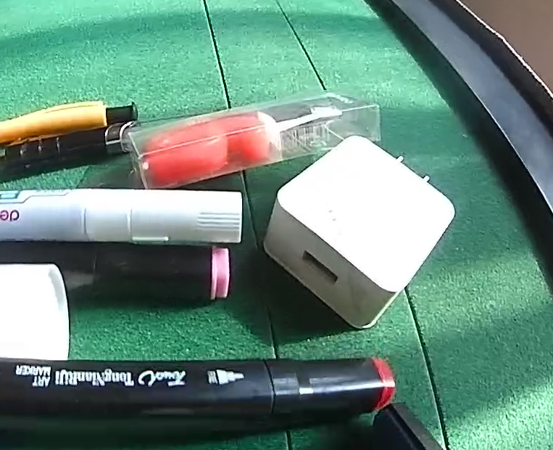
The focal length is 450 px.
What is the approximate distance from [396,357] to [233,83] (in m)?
0.14

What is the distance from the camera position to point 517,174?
0.20 meters

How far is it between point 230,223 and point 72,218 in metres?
0.04

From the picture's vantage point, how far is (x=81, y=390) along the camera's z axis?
3.25 inches

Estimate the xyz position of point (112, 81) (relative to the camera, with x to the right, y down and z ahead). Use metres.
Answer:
(-0.073, -0.069, 0.192)

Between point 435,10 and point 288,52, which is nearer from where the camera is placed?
point 288,52

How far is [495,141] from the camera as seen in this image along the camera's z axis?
0.684 ft

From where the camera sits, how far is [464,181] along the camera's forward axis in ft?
0.62

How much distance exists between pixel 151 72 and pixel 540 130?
21.4 centimetres

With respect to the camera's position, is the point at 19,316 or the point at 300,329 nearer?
the point at 19,316

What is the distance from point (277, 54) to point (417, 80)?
0.08 metres

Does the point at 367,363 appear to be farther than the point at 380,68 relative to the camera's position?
No

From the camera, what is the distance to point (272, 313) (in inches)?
5.16

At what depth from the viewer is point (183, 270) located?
11.7cm

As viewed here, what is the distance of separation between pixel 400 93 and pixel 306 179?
0.12 meters

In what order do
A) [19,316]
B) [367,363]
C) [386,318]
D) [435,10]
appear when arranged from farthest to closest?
[435,10]
[386,318]
[367,363]
[19,316]

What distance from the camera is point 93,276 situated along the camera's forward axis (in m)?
0.11

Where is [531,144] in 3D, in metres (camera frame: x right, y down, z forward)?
(0.138, -0.045, 0.208)

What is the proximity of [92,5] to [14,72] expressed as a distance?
8.5 cm

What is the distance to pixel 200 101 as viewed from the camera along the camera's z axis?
19.0 centimetres

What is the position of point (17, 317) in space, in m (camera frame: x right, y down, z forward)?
(-0.058, 0.020, 0.087)

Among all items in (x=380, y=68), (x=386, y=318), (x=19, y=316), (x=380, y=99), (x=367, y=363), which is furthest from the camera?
(x=380, y=68)

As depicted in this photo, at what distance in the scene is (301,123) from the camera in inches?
6.45
